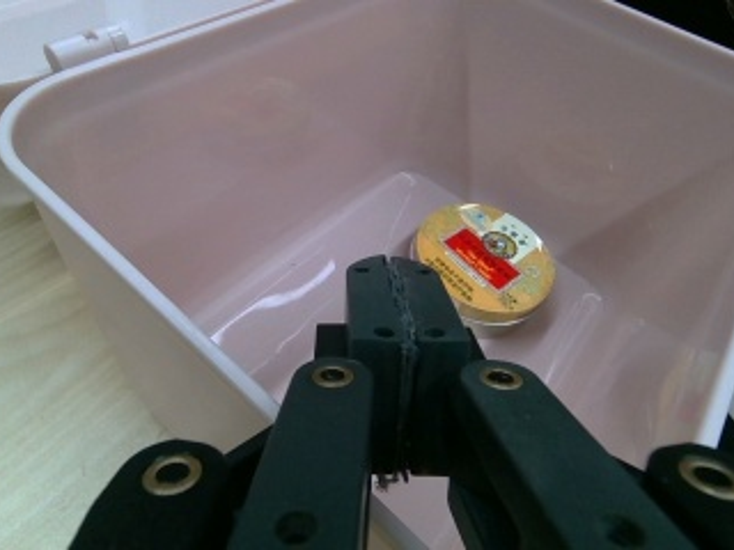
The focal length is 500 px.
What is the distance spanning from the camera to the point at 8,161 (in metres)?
0.101

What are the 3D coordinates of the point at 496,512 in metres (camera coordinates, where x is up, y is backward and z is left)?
(-0.032, -0.067, -0.017)

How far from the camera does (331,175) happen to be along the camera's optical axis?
25.3 centimetres

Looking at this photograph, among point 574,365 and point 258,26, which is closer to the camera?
point 258,26

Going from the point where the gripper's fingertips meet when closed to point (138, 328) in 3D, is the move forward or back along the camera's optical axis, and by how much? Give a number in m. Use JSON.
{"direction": "back", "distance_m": 0.020}

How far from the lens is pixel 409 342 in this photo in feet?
0.275

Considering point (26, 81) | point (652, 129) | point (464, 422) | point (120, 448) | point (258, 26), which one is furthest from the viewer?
point (652, 129)

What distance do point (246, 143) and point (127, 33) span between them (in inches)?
2.33

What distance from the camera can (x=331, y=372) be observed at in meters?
0.076

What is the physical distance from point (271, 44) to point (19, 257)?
0.166 m

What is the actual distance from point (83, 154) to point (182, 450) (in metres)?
0.107

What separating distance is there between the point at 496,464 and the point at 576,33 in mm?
213

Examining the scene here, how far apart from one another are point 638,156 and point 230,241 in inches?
7.31

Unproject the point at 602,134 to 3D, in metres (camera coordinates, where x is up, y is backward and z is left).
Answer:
(0.065, -0.231, -0.107)

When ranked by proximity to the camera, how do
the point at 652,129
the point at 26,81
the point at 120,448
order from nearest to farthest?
the point at 26,81, the point at 120,448, the point at 652,129

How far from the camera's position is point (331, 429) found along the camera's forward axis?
0.204 feet

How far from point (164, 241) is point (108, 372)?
0.222 feet

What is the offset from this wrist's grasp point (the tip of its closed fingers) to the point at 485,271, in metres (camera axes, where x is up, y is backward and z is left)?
(0.009, -0.126, -0.051)

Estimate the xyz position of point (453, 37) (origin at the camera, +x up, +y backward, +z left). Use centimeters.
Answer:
(11.5, -24.3, -4.1)

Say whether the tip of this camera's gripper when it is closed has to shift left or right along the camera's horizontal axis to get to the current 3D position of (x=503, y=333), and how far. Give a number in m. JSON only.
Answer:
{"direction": "right", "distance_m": 0.062}

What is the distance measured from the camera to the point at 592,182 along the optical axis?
0.247 m

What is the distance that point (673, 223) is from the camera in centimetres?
23.0

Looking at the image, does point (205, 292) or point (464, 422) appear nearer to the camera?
point (464, 422)

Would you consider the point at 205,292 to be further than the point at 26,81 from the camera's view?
Yes

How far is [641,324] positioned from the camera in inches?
10.33

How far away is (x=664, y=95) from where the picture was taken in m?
0.207

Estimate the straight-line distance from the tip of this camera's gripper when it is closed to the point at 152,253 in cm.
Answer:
10.9
